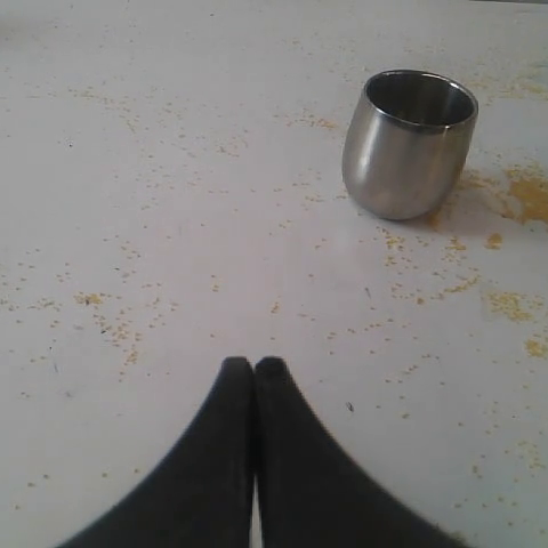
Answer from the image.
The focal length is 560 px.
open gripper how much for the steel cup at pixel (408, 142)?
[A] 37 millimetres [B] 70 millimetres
B
